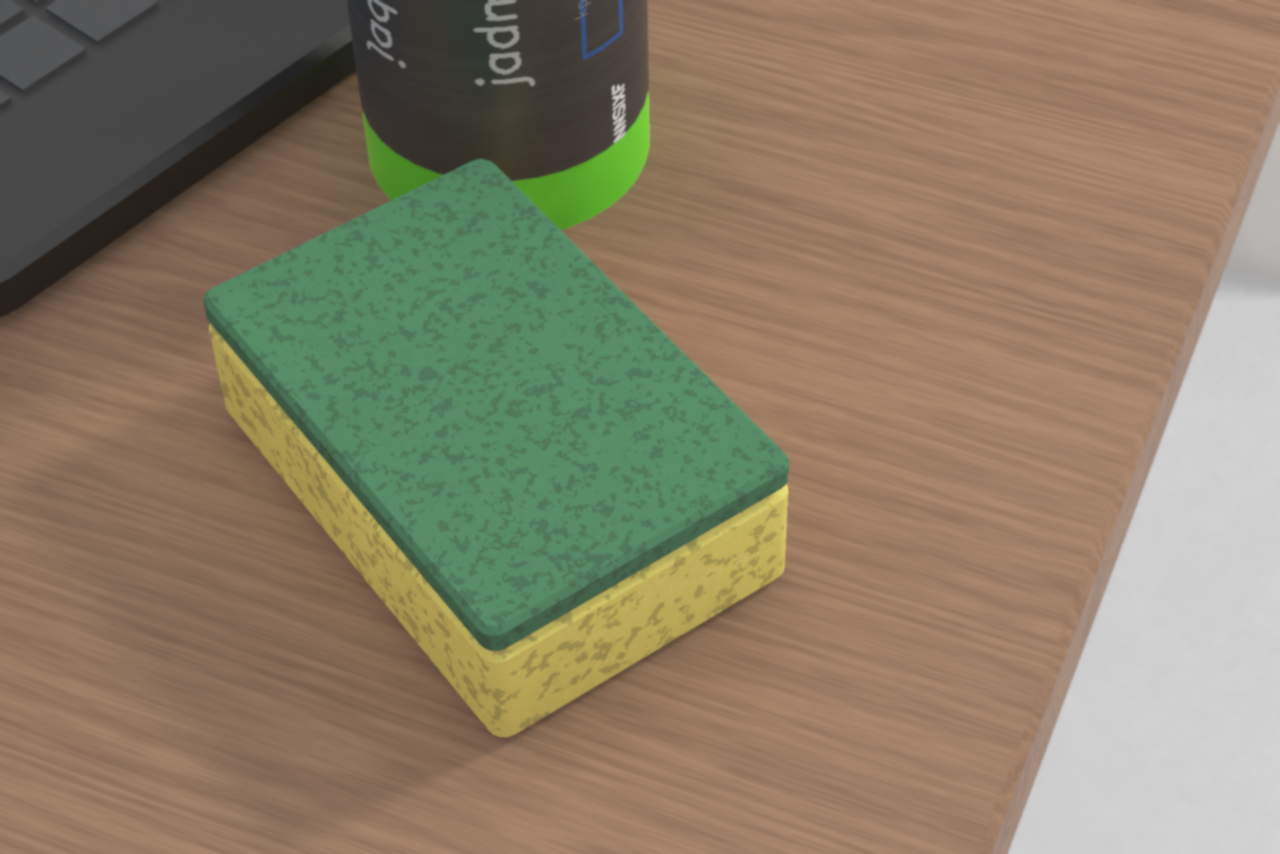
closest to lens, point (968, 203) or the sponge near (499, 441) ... sponge near (499, 441)
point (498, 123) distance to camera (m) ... 0.445
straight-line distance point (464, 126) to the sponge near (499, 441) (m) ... 0.078
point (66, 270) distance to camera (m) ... 0.460
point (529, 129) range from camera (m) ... 0.447
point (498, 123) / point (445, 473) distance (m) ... 0.084
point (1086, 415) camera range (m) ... 0.436
